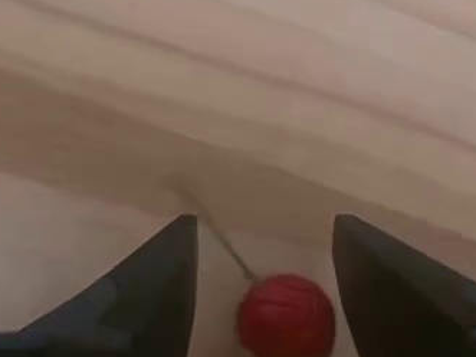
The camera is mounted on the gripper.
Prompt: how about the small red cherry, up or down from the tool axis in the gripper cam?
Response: down

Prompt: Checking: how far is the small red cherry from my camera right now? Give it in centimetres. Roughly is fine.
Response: around 10 cm

